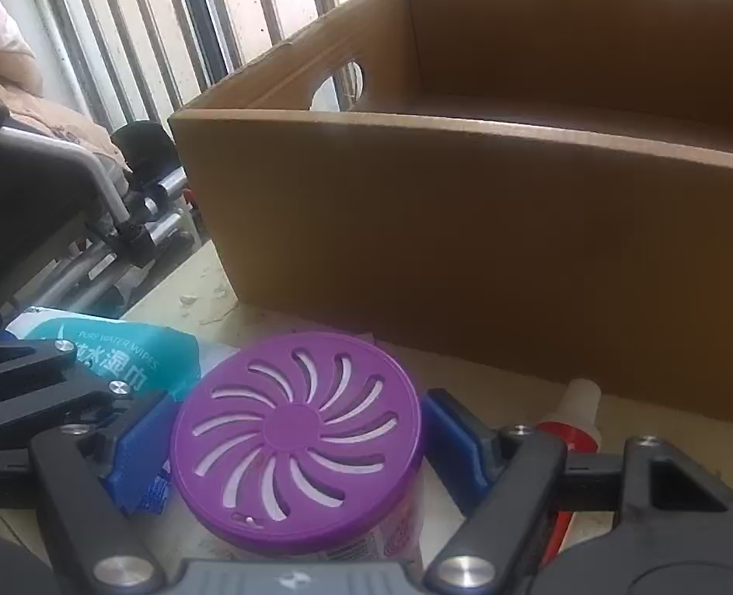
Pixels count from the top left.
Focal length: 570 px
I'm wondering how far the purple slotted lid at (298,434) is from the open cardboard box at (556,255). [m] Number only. 0.148
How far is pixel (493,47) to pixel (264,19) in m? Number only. 0.677
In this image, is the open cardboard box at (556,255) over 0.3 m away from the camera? No
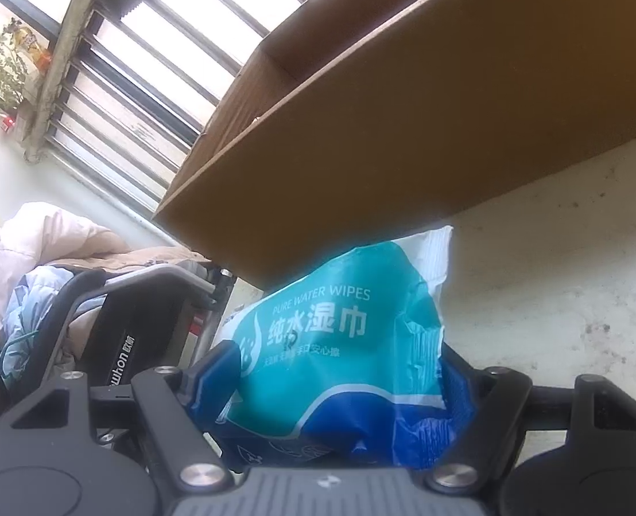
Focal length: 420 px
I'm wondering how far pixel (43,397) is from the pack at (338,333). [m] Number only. 0.080
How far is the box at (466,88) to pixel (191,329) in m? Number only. 0.665
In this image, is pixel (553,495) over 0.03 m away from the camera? Yes
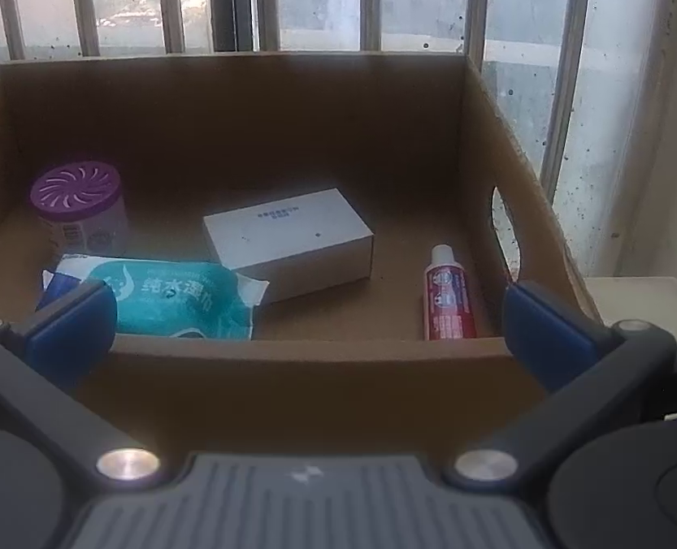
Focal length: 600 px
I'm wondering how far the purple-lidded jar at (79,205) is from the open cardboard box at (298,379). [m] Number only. 0.257
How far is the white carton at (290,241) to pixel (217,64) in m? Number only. 0.162
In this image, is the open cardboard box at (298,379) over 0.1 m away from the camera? Yes
